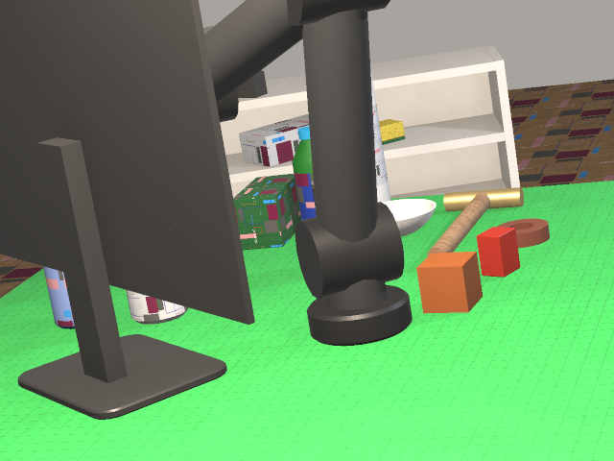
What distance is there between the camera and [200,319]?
1.990 meters

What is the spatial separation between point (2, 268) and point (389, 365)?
3.481m

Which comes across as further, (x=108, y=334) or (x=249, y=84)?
(x=249, y=84)

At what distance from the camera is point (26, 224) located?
74.93 inches

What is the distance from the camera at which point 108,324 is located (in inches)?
69.75

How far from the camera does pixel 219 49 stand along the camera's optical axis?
1.750 meters

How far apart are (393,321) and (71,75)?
1.469 feet

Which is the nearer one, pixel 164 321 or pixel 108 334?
pixel 108 334

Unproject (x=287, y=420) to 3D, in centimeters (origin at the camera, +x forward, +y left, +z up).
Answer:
(161.3, 2.0, -19.0)

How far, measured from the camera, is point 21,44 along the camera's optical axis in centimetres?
178.0

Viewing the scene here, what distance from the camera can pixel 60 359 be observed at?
1.890 meters

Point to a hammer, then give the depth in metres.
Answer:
(473, 212), 2.189 metres

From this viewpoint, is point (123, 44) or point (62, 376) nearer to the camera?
point (123, 44)

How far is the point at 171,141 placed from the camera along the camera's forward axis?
1.573m

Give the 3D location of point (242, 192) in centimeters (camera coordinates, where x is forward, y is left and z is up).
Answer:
(229.3, 9.2, 5.4)

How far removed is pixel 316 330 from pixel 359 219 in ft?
0.468

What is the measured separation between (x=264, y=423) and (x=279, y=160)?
5.107 ft

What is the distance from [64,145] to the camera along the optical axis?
1.715 meters
